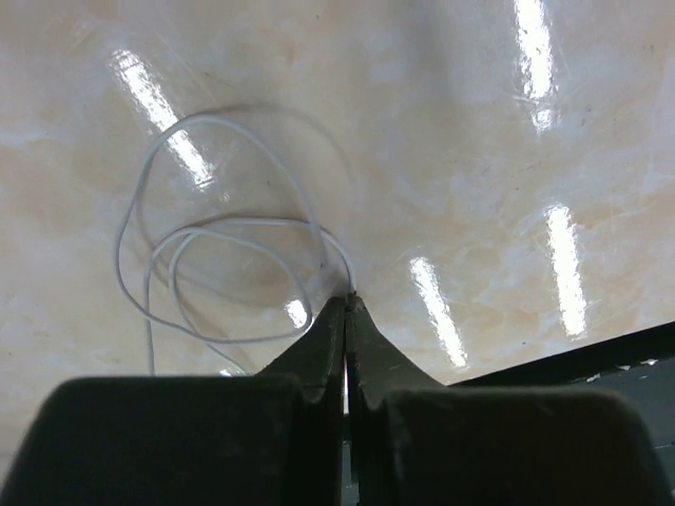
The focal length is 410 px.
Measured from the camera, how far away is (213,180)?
0.120 meters

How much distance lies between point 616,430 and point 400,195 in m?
0.099

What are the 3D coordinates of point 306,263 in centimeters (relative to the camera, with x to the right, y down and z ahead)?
(-1.2, 0.3, 13.9)

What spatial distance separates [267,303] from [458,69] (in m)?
0.097

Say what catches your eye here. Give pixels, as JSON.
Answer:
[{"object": "very thin white cable", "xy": [143, 227]}]

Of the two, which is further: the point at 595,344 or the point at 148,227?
the point at 595,344

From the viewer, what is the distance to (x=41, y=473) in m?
0.030

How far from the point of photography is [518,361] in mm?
172

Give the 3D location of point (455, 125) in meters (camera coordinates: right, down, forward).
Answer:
(0.031, -0.035, 0.113)

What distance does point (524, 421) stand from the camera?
0.104 ft

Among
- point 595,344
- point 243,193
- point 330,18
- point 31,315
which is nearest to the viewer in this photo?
point 330,18

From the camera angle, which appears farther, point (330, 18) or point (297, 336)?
point (297, 336)

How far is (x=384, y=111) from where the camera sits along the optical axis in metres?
0.110

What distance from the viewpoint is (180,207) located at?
125 mm

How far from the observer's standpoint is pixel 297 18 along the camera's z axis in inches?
3.82

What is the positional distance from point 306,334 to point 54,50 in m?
0.093

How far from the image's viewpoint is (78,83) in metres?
0.104

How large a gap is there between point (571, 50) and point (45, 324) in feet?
0.628
